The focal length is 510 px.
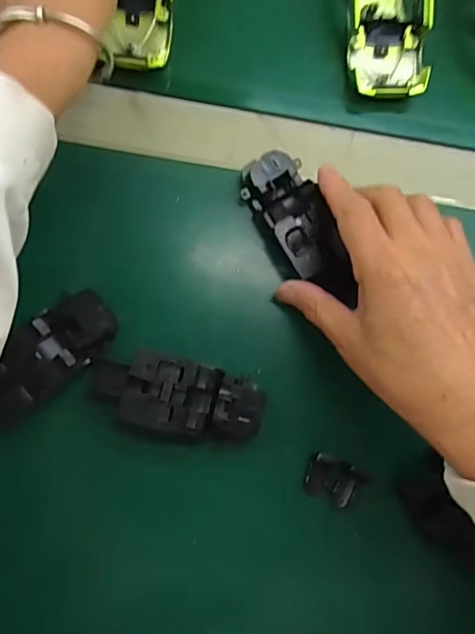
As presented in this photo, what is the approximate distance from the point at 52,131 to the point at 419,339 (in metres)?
0.209

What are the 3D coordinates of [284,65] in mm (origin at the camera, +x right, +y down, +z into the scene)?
(34, -183, 369)

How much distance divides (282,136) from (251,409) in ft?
0.601

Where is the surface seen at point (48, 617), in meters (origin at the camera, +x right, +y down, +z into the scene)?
(-0.122, 0.194, 0.327)

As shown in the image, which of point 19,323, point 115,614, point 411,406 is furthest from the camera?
point 115,614

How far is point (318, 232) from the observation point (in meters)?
0.314

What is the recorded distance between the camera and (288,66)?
0.369 m

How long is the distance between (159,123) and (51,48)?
95 millimetres

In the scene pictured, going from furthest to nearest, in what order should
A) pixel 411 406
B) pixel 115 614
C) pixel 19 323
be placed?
pixel 115 614 → pixel 19 323 → pixel 411 406

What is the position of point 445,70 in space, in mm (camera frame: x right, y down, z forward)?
(152, -179, 370)

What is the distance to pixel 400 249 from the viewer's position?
0.838 ft

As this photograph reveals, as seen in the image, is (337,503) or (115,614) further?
(115,614)

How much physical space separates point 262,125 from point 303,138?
0.029m

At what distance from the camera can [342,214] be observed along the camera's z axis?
0.912ft

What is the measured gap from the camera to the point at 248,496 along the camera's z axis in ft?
1.218

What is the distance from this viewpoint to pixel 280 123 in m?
0.344

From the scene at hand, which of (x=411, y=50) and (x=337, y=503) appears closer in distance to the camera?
(x=337, y=503)

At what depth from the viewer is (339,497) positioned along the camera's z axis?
0.310 meters

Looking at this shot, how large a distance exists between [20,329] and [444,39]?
1.159 feet

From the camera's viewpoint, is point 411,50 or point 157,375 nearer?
point 157,375

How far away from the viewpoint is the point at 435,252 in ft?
0.854

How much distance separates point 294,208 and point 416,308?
0.106 metres

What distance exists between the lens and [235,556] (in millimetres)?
363
